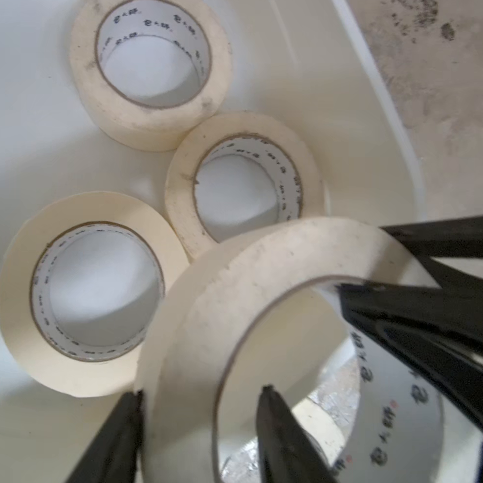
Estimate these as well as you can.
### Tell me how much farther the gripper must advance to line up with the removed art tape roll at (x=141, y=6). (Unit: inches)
About 9in along the axis.

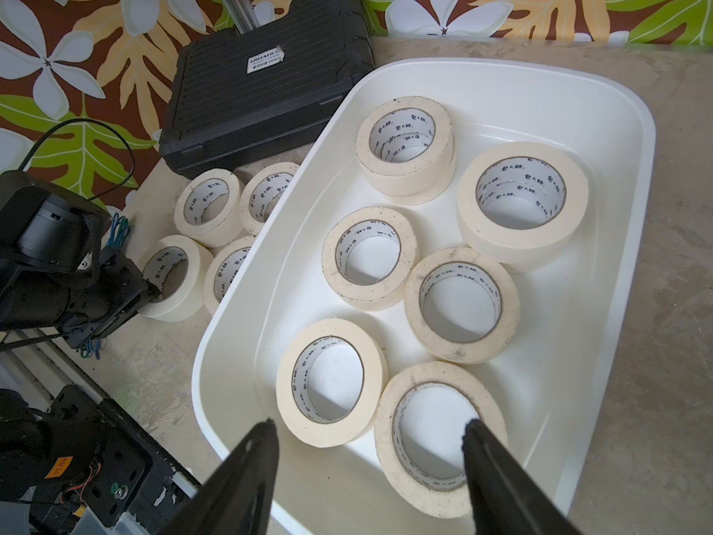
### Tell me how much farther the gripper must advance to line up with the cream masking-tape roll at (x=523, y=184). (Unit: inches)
About 11in along the axis.

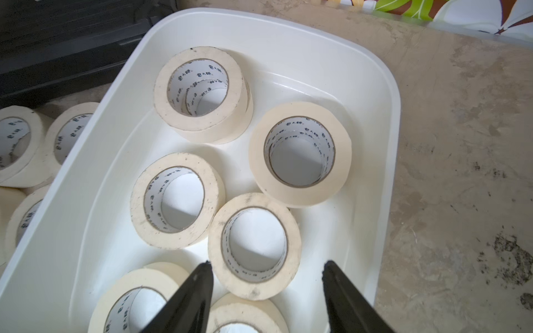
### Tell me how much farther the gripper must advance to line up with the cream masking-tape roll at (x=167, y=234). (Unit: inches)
About 4in along the axis.

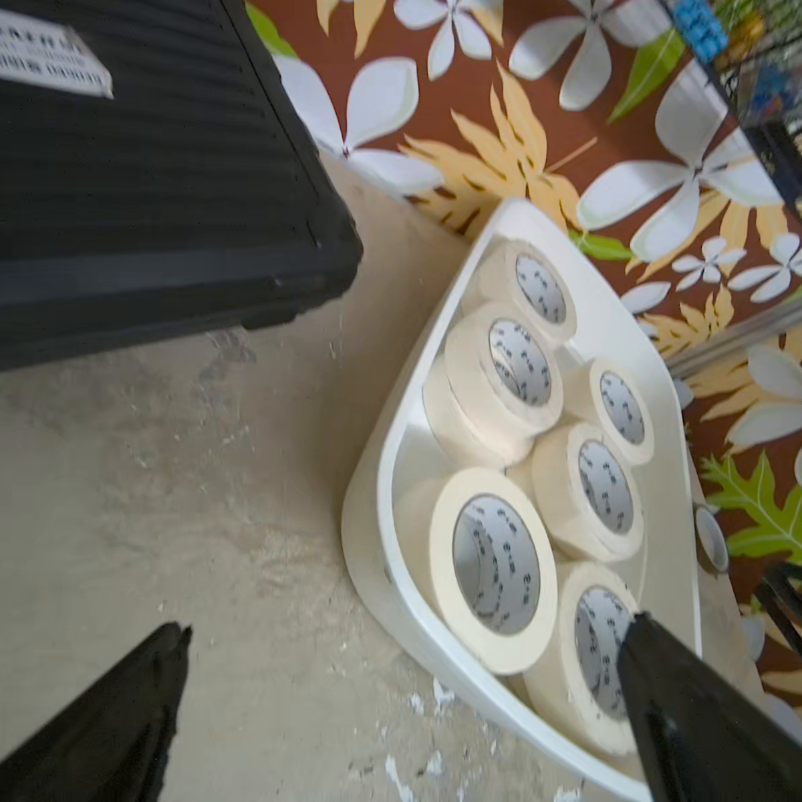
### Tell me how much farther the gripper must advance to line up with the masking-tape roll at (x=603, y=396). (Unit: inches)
About 14in along the axis.

